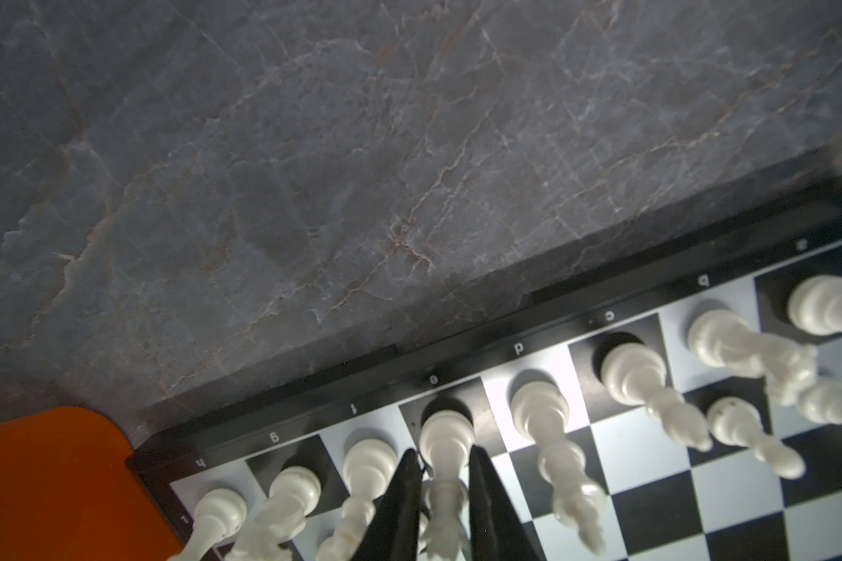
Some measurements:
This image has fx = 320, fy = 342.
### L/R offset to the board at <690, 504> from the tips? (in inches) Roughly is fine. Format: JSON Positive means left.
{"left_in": -4}

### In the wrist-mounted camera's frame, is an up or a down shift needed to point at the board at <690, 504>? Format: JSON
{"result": "down"}

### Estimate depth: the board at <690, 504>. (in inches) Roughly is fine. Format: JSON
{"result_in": 5}

